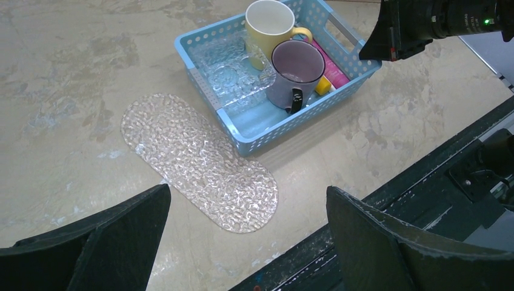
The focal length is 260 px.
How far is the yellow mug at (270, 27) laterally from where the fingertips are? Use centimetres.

2.4 centimetres to the right, roughly.

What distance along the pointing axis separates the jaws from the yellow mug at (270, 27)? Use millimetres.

Estimated 358 millimetres.

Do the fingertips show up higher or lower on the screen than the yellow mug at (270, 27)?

In the shot, the fingertips appear lower than the yellow mug at (270, 27).

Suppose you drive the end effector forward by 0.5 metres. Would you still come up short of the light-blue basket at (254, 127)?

No

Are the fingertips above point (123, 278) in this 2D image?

Yes.

